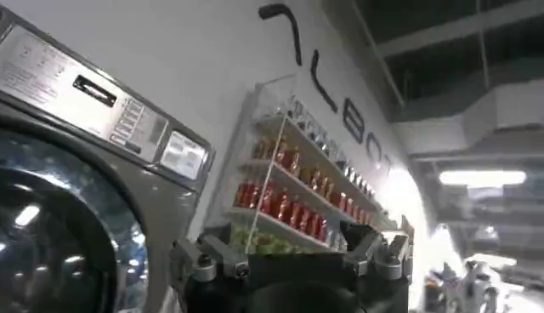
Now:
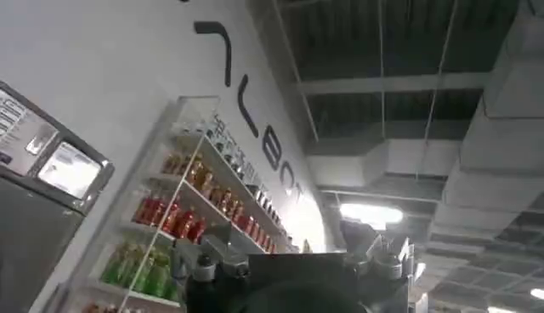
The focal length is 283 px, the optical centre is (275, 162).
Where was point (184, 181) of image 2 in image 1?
[273, 164]
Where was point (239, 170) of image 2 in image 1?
[324, 148]
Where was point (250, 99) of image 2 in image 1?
[324, 73]
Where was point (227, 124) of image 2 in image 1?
[304, 104]
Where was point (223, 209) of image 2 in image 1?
[314, 188]
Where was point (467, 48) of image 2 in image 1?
out of view
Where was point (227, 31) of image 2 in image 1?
[291, 10]
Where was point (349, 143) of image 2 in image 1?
[442, 101]
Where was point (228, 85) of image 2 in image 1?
[299, 64]
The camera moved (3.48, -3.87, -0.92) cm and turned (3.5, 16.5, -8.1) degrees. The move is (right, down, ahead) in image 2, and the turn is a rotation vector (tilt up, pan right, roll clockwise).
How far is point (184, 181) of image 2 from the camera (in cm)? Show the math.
Same point in image 1: (273, 164)
Lens distortion: small
Corrected for the turn = (273, 164) rotated by (-3.5, -16.5, 8.1) degrees = (188, 176)
Shift in y = 176 - 181 = -5 px, too small to triangulate
Depth by eye ≈ 174.5 cm
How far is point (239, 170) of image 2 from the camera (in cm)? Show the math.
Same point in image 1: (324, 148)
Lens distortion: small
Corrected for the turn = (324, 148) rotated by (-3.5, -16.5, 8.1) degrees = (242, 167)
Shift in x = 242 - 239 = 3 px, too small to triangulate
Depth by eye ≈ 234.2 cm
